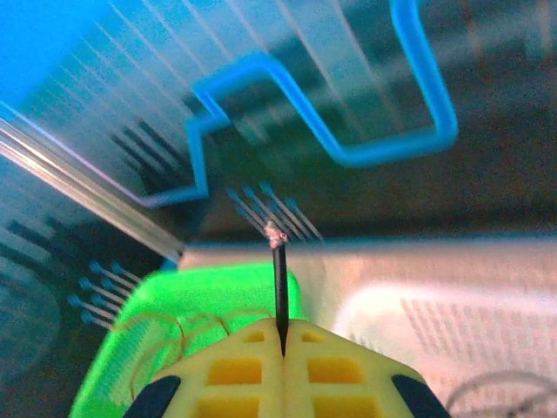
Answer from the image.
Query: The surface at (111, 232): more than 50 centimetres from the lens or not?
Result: Yes
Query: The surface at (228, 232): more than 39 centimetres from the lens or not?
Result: Yes
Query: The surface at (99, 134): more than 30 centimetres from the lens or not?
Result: Yes
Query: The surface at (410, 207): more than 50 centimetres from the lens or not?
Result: No
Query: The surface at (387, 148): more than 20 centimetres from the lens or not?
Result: Yes
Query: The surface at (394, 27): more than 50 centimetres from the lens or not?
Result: No
